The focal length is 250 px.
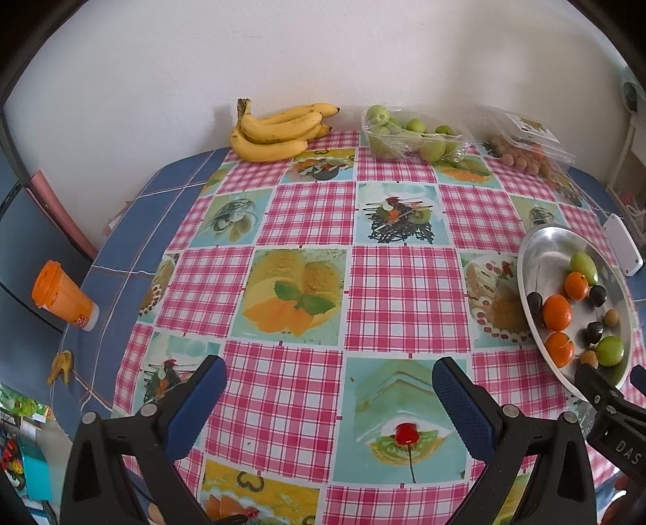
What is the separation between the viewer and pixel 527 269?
22.2 centimetres

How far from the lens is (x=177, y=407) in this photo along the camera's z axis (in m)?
0.064

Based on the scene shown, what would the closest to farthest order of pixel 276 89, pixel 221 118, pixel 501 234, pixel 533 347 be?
pixel 533 347
pixel 501 234
pixel 276 89
pixel 221 118

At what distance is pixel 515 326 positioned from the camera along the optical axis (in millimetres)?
201

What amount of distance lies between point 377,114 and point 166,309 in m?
0.448

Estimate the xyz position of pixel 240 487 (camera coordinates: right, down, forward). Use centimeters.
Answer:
(-7.8, 18.3, 15.7)

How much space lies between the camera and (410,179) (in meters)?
0.330

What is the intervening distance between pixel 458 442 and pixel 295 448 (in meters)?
0.140

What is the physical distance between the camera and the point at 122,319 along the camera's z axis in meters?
0.278

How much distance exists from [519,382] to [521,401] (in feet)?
0.065

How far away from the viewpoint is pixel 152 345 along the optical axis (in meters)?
0.247

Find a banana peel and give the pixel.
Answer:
[61, 366]

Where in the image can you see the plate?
(541, 250)

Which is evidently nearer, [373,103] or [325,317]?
[325,317]

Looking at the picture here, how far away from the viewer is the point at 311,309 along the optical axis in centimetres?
24.7

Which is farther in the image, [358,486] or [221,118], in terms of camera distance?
[221,118]

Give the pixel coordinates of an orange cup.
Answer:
(63, 297)

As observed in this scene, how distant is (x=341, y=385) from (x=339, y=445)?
5.4 cm

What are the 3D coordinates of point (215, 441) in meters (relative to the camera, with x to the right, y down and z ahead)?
(-0.105, 0.149, 0.183)

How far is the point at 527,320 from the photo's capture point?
17.1 cm
